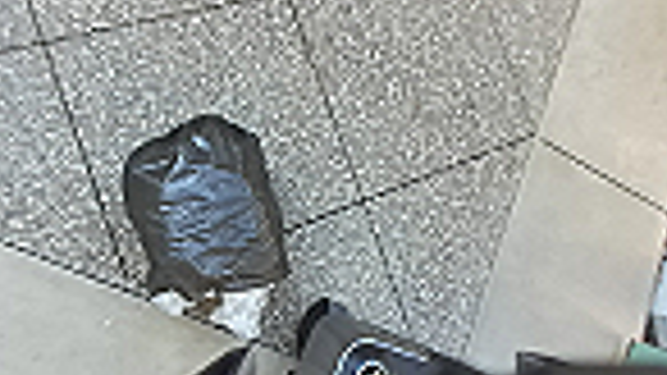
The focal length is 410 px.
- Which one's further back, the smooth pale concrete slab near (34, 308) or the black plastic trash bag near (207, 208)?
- the smooth pale concrete slab
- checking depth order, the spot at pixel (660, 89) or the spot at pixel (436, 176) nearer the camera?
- the spot at pixel (436, 176)
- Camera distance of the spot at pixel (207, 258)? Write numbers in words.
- six hundred eighty-seven millimetres
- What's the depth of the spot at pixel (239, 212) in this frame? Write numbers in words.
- seven hundred eight millimetres
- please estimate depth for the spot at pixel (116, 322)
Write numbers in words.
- eight hundred forty-one millimetres
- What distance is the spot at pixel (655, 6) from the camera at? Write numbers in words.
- one thousand four hundred eighteen millimetres
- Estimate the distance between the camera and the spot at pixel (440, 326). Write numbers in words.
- one thousand sixty millimetres
